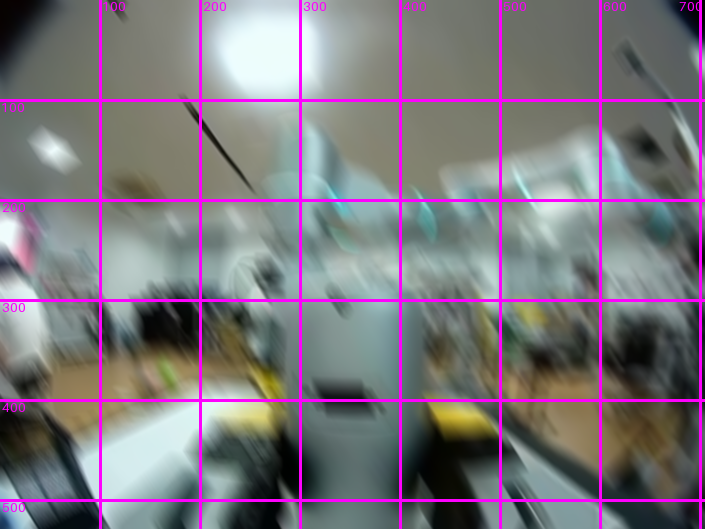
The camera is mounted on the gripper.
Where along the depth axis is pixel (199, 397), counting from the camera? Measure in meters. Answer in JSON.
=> {"value_m": 0.44}
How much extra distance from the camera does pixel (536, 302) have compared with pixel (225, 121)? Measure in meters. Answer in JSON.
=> {"value_m": 1.92}
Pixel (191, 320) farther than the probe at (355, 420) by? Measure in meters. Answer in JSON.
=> {"value_m": 4.31}
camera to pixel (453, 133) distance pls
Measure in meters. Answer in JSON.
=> {"value_m": 2.34}
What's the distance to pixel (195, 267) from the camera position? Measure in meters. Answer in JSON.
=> {"value_m": 5.10}
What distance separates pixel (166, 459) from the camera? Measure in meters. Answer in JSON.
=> {"value_m": 0.20}
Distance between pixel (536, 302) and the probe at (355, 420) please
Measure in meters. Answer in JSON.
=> {"value_m": 5.20}
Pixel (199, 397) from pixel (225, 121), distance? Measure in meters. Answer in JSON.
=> {"value_m": 2.51}
